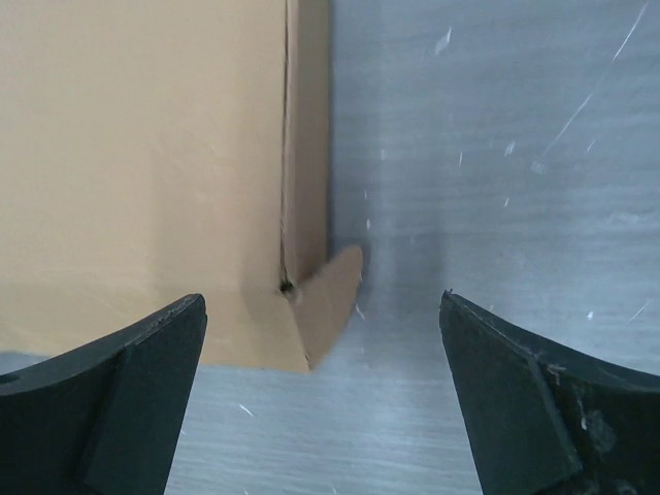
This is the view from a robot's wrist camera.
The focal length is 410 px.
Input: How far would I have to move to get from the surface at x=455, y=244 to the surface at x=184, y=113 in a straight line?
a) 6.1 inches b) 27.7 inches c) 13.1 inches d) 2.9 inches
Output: a
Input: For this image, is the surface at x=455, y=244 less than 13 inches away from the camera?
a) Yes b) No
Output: a
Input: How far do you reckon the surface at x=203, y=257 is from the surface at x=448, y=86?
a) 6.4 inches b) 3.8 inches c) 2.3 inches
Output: a
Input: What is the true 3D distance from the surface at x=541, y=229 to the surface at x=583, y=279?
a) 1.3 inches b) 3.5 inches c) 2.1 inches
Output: a
